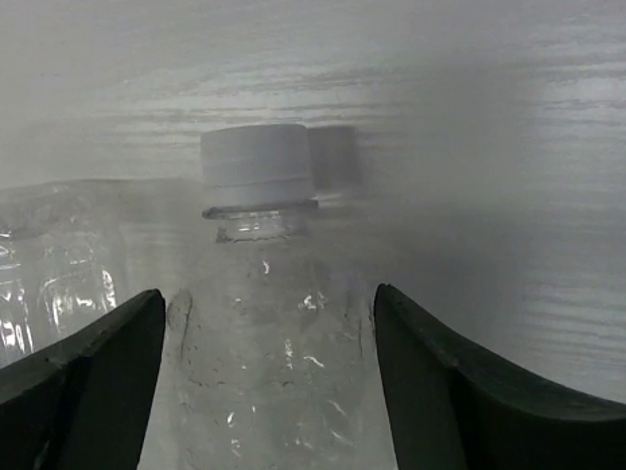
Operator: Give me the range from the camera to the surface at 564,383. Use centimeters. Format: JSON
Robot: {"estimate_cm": 16.3}
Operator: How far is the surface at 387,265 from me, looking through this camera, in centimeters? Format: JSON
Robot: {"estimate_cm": 17.3}
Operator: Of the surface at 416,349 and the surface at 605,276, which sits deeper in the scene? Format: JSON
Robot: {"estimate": "surface at 605,276"}
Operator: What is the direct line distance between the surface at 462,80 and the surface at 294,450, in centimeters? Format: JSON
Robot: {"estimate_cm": 11.7}
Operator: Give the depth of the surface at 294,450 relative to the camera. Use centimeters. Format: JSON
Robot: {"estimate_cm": 15.2}
